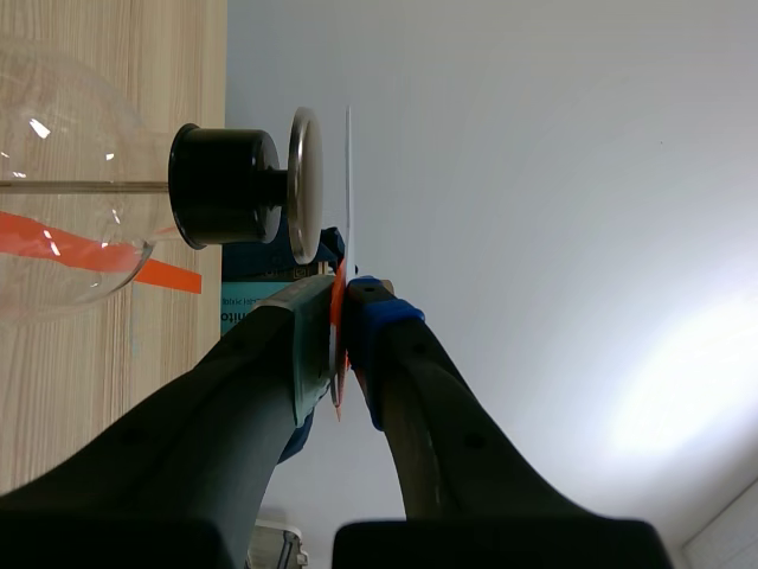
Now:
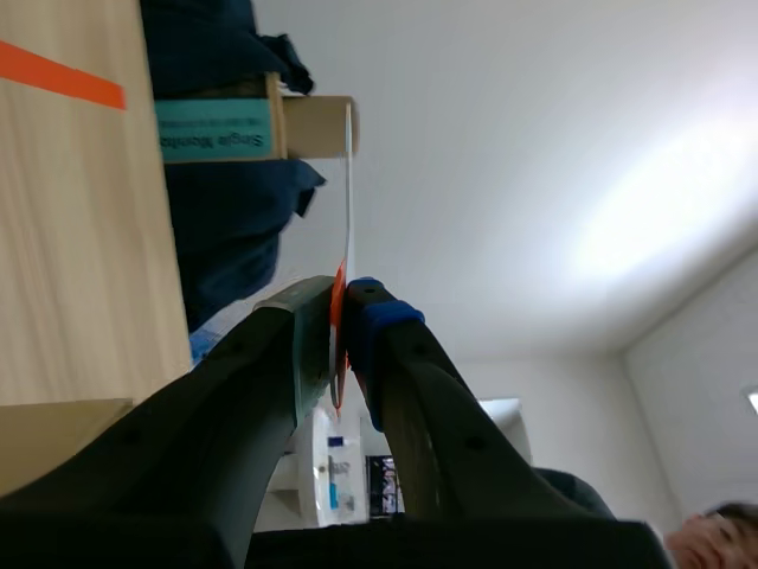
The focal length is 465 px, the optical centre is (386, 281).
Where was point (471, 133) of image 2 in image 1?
[499, 309]
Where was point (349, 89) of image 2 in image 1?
[386, 268]
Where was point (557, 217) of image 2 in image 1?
[589, 391]
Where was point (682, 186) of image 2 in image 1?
[716, 363]
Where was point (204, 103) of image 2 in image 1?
[262, 285]
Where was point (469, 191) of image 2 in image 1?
[499, 363]
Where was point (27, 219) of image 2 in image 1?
[113, 388]
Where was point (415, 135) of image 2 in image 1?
[445, 310]
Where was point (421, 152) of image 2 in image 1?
[451, 325]
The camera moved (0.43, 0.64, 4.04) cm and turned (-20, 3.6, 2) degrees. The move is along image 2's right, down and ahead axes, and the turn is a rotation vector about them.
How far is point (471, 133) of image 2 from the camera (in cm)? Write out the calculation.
In image 1: (499, 309)
Lens distortion: small
Without the rotation = (499, 309) rotated by (20, -3.6, -2) degrees = (470, 140)
Disparity in y = 140 - 133 = 7 px, too small to triangulate
Depth by eye: about 115.4 cm
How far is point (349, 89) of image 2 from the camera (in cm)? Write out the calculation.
In image 1: (386, 268)
Lens distortion: small
Without the rotation = (386, 268) rotated by (20, -3.6, -2) degrees = (352, 97)
Disparity in y = 97 - 89 = 8 px, too small to triangulate
Depth by eye: about 102.8 cm
